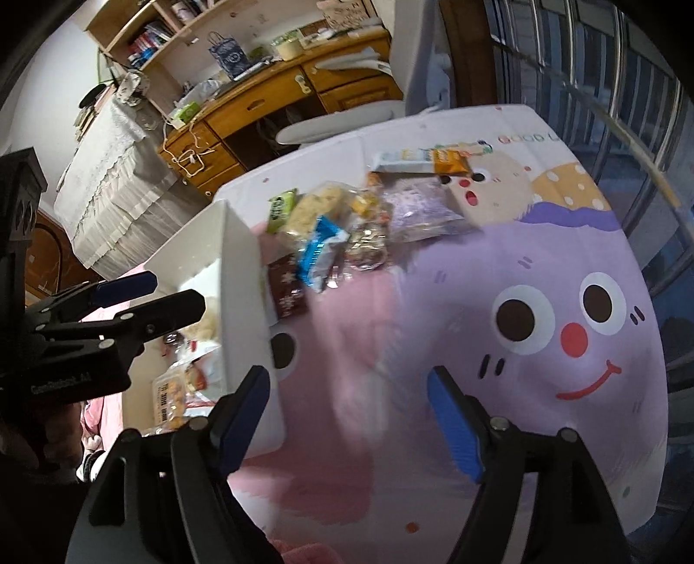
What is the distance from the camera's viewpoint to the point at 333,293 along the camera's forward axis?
29.4 centimetres

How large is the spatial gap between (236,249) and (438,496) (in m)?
0.34

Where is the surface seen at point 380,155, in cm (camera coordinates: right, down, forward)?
(4.2, -18.9, 31.4)

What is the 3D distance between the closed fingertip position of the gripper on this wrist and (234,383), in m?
0.13

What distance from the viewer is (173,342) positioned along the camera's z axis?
362 mm

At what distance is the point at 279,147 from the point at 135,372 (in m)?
1.43

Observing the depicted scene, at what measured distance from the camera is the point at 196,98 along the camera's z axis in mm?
938

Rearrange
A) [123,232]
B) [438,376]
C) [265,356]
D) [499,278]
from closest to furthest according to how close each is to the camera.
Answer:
[438,376], [499,278], [265,356], [123,232]

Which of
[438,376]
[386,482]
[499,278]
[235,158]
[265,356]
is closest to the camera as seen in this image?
[438,376]

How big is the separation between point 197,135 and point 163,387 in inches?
45.80

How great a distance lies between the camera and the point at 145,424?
27.2 cm

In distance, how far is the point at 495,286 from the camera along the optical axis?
0.754 feet

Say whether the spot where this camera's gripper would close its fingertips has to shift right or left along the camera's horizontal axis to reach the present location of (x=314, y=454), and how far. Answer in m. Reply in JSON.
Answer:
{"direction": "left", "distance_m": 0.035}

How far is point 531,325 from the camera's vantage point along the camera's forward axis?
20.3cm

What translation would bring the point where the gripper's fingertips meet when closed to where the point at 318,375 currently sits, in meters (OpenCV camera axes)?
(-0.032, 0.042, 0.134)

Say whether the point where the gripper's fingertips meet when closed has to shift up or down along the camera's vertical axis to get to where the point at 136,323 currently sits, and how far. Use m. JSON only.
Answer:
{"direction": "up", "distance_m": 0.026}

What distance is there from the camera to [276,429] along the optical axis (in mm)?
232

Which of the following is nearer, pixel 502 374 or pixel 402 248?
pixel 502 374

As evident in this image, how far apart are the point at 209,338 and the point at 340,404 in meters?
0.20

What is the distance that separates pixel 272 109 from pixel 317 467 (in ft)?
3.91

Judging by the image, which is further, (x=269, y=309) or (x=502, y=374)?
(x=269, y=309)

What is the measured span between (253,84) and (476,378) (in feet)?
3.86

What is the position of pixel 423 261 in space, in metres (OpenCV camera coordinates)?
(0.079, -0.039, 0.269)

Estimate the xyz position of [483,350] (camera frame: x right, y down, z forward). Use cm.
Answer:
(12.1, 4.7, 21.3)

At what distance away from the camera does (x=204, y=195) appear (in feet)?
4.40

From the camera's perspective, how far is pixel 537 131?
27.7cm

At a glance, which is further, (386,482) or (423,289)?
(423,289)
